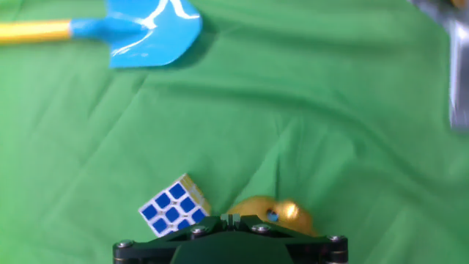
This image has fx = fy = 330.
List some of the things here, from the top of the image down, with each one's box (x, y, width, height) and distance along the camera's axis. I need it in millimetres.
1. blue toy shovel: [0, 0, 202, 67], 405 mm
2. shiny gold object: [0, 20, 71, 24], 406 mm
3. rubik's cube: [139, 174, 72, 64], 352 mm

